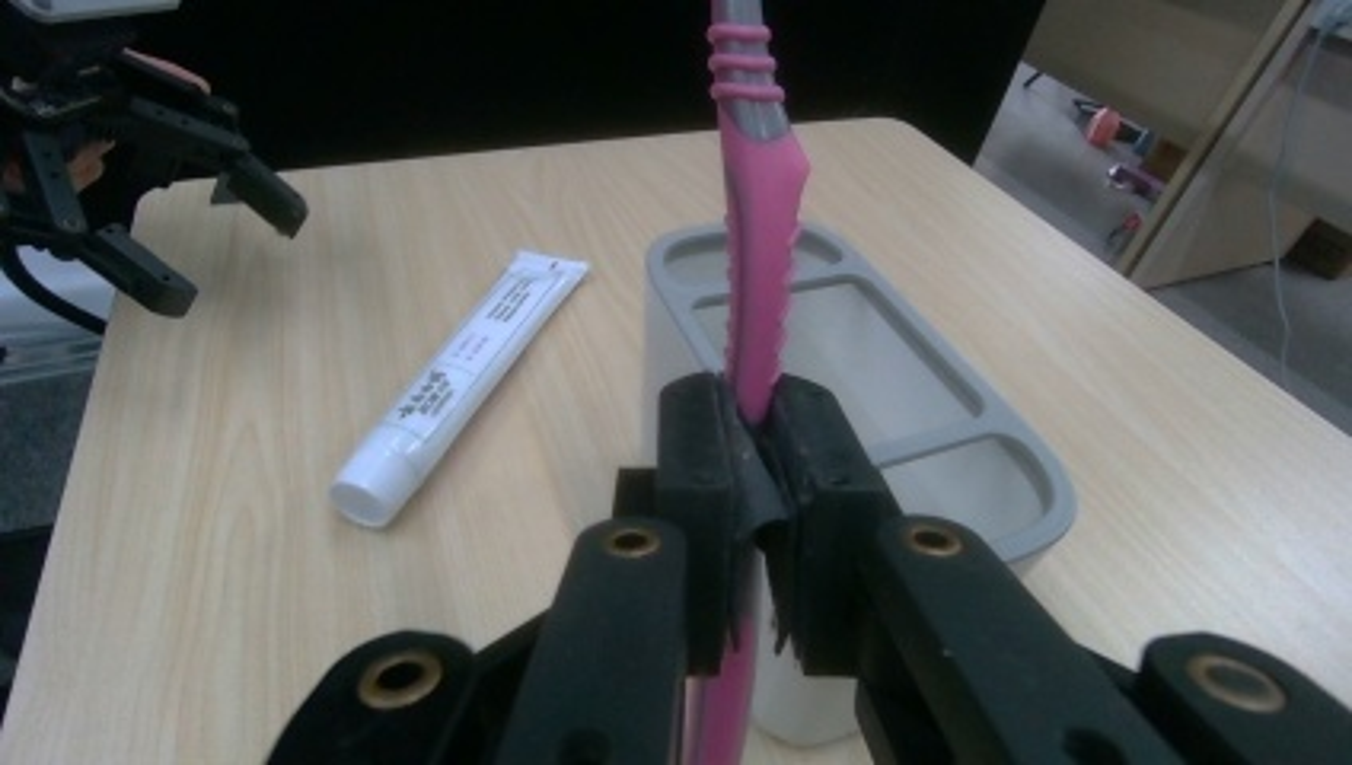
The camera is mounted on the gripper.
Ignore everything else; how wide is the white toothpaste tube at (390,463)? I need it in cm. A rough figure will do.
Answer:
3
